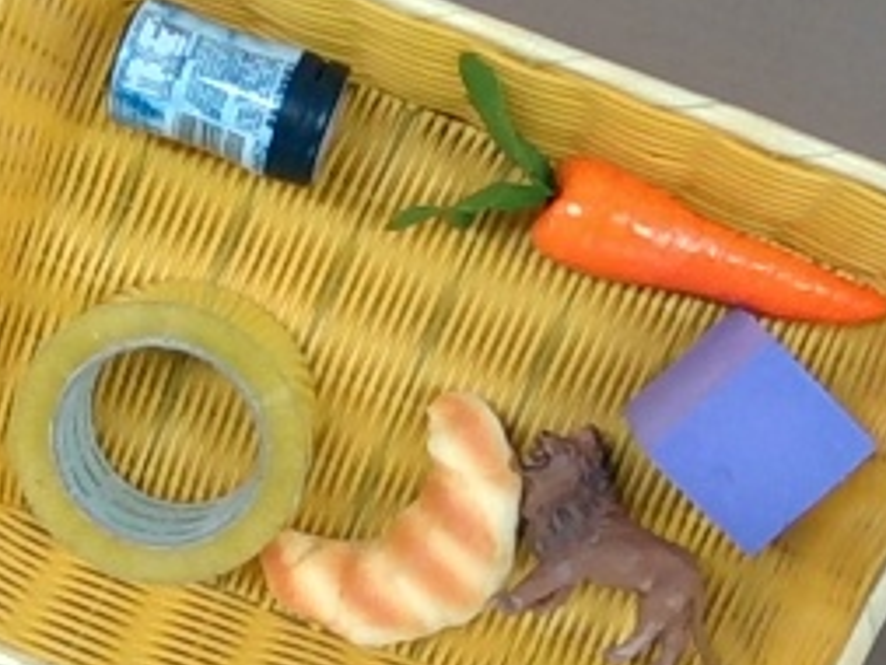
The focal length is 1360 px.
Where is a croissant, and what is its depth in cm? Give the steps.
Location: (393, 589)
Edge pixels: (321, 623), (514, 456)
Apparent size = sqrt((514 - 321)^2 + (623 - 456)^2) = 255 px
Real size: about 10.3 cm
Distance = focal length * real size / apparent size = 1360 * 10.3 / 255 = 54.9 cm
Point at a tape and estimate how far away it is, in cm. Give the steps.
Location: (134, 537)
Edge pixels: (23, 485), (308, 390)
Apparent size = sqrt((308 - 23)^2 + (485 - 390)^2) = 300 px
Real size: about 11.3 cm
Distance = focal length * real size / apparent size = 1360 * 11.3 / 300 = 51.2 cm
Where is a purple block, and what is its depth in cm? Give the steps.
Location: (751, 435)
Edge pixels: (678, 364), (816, 503)
Apparent size = sqrt((816 - 678)^2 + (503 - 364)^2) = 196 px
Real size: about 7.3 cm
Distance = focal length * real size / apparent size = 1360 * 7.3 / 196 = 50.7 cm
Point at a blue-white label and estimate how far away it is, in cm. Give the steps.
Location: (197, 82)
Edge pixels: (121, 54), (280, 111)
Apparent size = sqrt((280 - 121)^2 + (111 - 54)^2) = 169 px
Real size: about 5.9 cm
Distance = focal length * real size / apparent size = 1360 * 5.9 / 169 = 47.5 cm
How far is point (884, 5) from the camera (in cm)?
51.1
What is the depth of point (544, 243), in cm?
50.3
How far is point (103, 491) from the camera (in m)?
0.534
